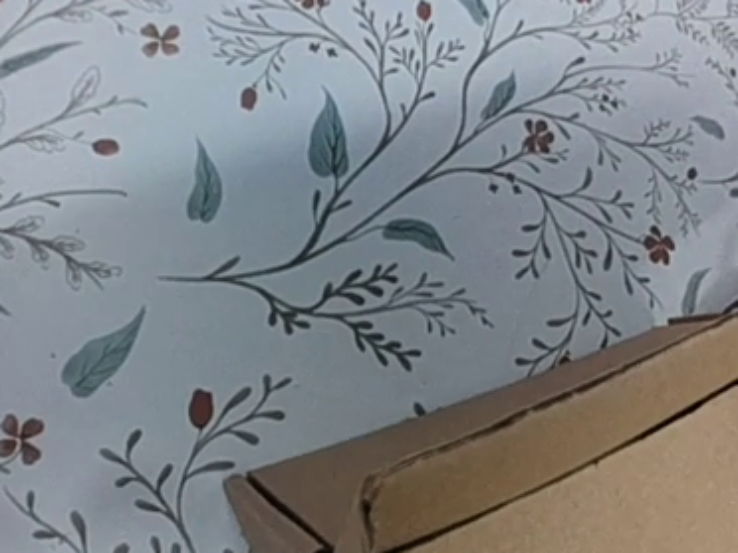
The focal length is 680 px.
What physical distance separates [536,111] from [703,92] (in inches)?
4.67

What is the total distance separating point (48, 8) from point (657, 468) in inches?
8.63

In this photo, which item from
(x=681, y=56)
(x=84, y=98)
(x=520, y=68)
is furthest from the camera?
(x=681, y=56)

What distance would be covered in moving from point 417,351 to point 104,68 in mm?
138

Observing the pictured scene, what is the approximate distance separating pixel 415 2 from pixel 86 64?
126 mm

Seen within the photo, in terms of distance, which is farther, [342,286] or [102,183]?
[342,286]

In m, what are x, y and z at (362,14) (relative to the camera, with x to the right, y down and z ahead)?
(-0.002, -0.097, 0.238)

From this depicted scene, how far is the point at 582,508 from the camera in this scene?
0.391 ft

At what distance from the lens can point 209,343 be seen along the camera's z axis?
196mm

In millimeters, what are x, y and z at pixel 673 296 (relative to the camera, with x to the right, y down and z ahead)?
(132, 8, 273)

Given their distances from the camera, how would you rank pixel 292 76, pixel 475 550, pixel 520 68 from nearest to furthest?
pixel 475 550 < pixel 292 76 < pixel 520 68

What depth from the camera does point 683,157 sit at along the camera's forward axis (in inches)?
11.55

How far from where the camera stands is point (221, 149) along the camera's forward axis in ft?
0.684

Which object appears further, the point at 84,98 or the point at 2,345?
the point at 84,98

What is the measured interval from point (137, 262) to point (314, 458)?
0.257 ft

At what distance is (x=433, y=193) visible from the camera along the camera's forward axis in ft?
0.772

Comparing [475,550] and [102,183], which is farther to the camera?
[102,183]

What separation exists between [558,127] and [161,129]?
15.6 centimetres

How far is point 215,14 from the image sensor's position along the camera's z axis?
0.216m

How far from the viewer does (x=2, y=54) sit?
0.611 ft

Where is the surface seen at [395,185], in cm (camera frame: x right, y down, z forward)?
(0.9, -3.1, 23.0)

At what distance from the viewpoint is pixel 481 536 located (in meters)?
0.111

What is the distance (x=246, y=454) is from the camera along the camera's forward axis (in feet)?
0.638
